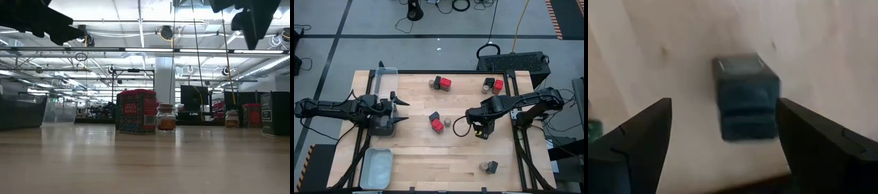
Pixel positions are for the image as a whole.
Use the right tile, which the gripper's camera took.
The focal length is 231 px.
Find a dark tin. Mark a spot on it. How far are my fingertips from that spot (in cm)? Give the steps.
Where the fingertips would meet: at (724, 106), depth ≈ 10.9 cm
Dark tin: at (746, 97), depth ≈ 20.5 cm
Ahead = object depth − fingertip depth = 20.5 − 10.9 = 9.6 cm
Right of the fingertips ≈ 2.9 cm
Down from the fingertips ≈ 0.8 cm
Straight-line distance = √(ahead² + right² + down²) = √(9.6² + 2.9² + 0.8²) = 10.1 cm
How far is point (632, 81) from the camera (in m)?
0.287
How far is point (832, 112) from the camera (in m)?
0.303
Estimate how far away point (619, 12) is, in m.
0.261
